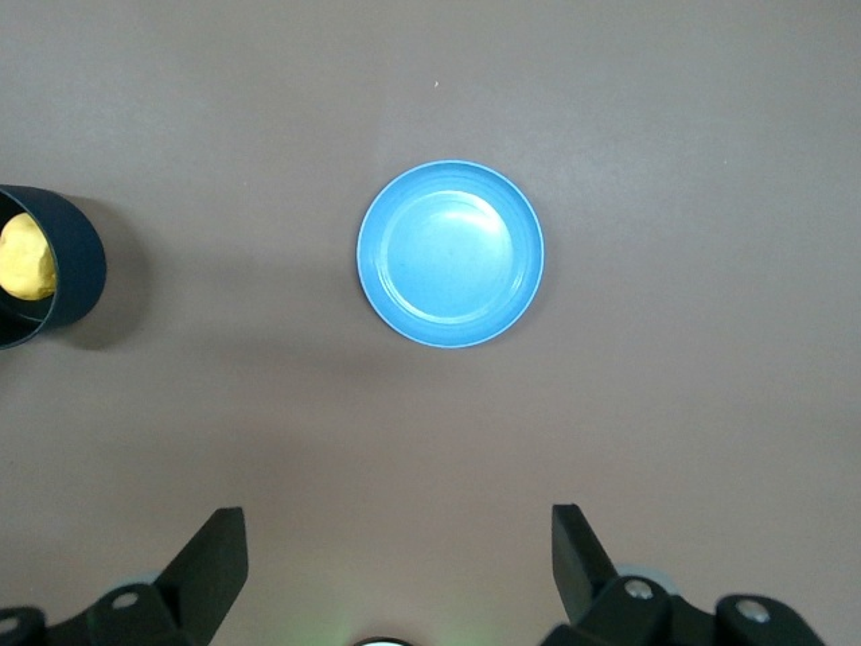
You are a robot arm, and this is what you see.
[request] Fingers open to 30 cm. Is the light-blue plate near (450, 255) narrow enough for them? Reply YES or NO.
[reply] YES
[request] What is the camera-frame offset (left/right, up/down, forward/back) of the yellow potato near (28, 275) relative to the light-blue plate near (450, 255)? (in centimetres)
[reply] left: 44.6 cm, then down: 2.4 cm, then back: 2.3 cm
